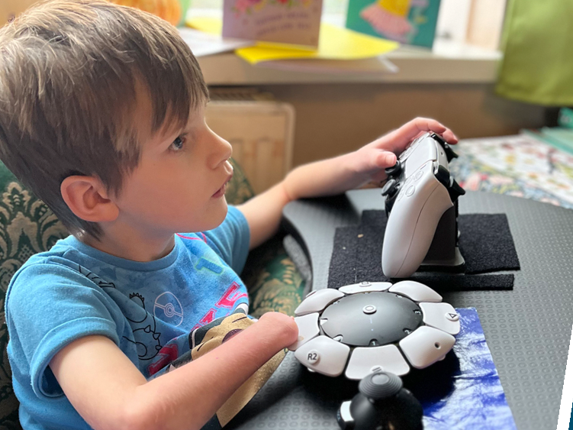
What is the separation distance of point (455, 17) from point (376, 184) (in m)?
0.98

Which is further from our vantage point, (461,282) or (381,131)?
(381,131)

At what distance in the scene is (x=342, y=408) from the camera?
56cm

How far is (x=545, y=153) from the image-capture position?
5.09ft

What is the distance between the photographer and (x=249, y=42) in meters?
1.40

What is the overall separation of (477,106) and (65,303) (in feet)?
4.40

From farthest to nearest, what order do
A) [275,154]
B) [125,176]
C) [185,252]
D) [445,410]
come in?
[275,154]
[185,252]
[125,176]
[445,410]

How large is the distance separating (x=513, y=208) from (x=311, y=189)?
0.31 m

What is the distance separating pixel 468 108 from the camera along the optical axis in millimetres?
1704

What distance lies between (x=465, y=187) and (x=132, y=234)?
0.82m

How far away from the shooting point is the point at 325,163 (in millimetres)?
1029

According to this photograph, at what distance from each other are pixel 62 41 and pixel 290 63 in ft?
2.52

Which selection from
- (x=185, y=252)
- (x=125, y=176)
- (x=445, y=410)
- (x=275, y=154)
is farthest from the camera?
(x=275, y=154)

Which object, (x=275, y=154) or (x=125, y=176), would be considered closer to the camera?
(x=125, y=176)

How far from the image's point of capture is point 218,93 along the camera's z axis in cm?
142

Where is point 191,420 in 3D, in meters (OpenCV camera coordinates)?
(-0.09, 0.19, 0.59)

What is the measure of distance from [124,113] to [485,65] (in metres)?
1.22

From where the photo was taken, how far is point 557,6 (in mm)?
1507

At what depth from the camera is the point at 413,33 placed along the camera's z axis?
5.26ft

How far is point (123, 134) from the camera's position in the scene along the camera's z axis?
2.18 feet

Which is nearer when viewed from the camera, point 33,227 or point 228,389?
point 228,389

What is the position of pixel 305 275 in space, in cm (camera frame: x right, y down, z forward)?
(3, 8, 89)

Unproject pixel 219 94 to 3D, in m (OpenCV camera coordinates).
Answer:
(-0.15, -0.27, 1.41)
